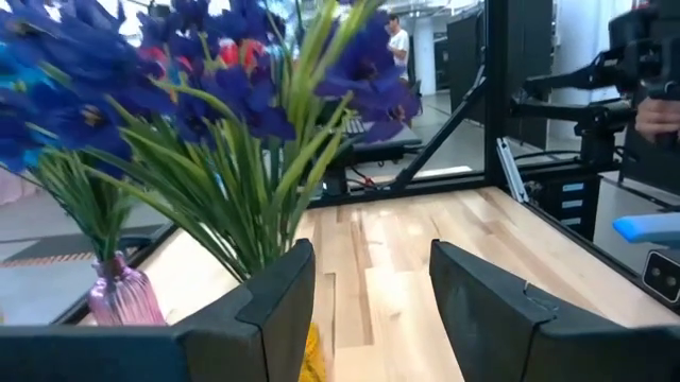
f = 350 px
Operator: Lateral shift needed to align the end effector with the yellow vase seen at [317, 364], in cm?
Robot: left 3.3
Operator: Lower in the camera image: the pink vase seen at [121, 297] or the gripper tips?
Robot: The pink vase seen at [121, 297]
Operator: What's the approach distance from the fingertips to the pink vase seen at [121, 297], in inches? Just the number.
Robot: 8.0
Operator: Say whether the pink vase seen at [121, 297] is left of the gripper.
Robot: Yes
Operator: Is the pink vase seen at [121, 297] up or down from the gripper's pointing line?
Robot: down
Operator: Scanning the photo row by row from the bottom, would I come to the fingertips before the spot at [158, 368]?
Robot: No
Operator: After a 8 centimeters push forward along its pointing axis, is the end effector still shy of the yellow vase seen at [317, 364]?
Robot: Yes
